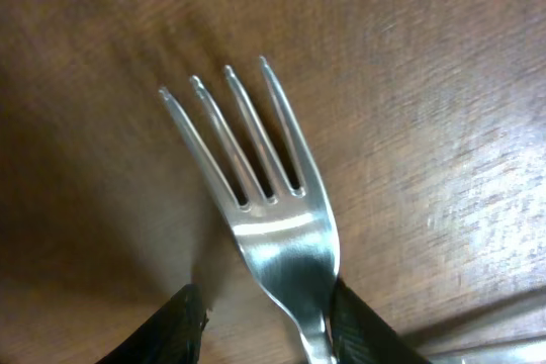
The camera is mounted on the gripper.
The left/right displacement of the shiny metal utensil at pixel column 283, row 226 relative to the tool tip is 0.2 in right.
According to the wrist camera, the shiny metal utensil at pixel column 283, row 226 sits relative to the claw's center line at 1.0 in up.
